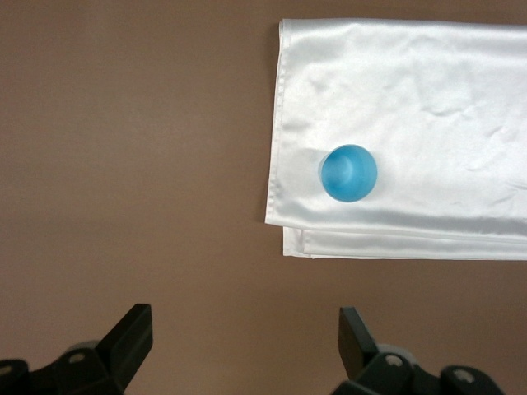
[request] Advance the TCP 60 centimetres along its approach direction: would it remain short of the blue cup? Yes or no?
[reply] no
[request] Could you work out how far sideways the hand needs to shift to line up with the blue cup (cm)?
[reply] right 13.0 centimetres
